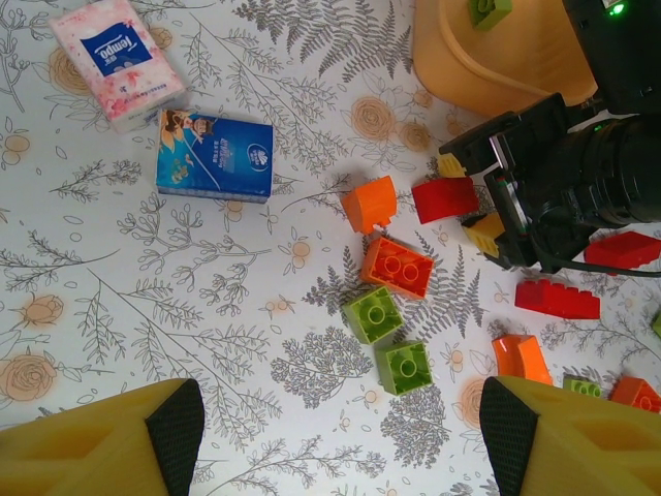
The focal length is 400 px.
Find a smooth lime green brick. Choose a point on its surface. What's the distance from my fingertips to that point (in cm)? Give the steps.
Where the fingertips would meet: pixel (341, 395), depth: about 9.4 cm
Smooth lime green brick: pixel (403, 364), depth: about 29.6 cm
Forward = object depth - fingertip depth = 29.6 - 9.4 = 20.2 cm
Right of the fingertips: about 4.9 cm
Down from the fingertips: about 5.1 cm
Distance = sqrt(forward^2 + right^2 + down^2) = sqrt(20.2^2 + 4.9^2 + 5.1^2) = 21.4 cm
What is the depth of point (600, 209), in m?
0.21
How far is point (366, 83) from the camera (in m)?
0.34
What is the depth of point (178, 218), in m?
0.28
